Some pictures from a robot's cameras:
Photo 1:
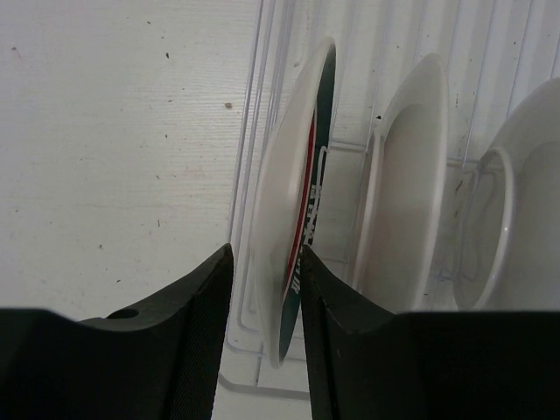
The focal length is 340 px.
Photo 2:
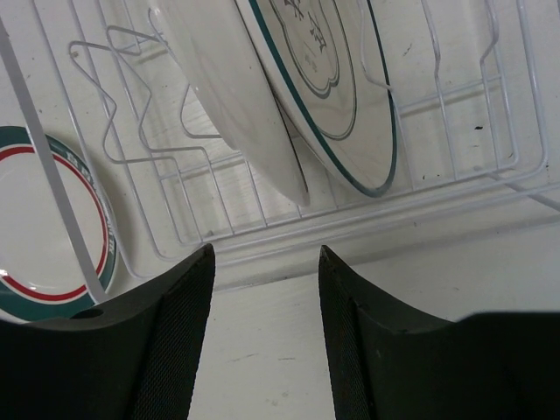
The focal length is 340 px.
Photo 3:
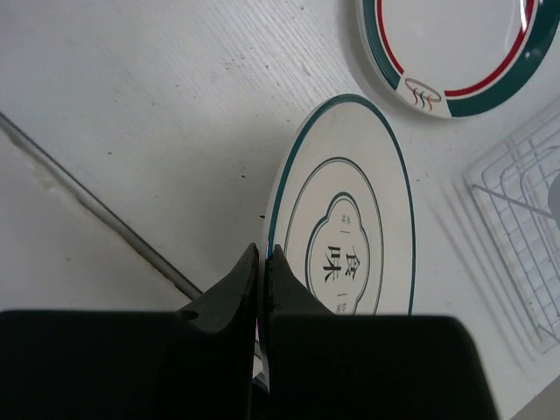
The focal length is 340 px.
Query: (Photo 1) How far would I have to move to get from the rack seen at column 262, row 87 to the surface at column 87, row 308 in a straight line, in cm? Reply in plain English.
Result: The segment joining the rack seen at column 262, row 87 and the surface at column 87, row 308 has a length of 28.3cm.
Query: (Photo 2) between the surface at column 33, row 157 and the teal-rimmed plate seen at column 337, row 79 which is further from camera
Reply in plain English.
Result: Between the surface at column 33, row 157 and the teal-rimmed plate seen at column 337, row 79, the greater distance from the camera belongs to the surface at column 33, row 157.
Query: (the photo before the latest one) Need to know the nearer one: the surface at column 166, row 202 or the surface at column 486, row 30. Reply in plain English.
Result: For the surface at column 166, row 202 versus the surface at column 486, row 30, closer to the camera is the surface at column 486, row 30.
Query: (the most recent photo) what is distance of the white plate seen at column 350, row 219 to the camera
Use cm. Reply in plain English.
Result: Along the camera's viewing axis, the white plate seen at column 350, row 219 is 21.6cm out.
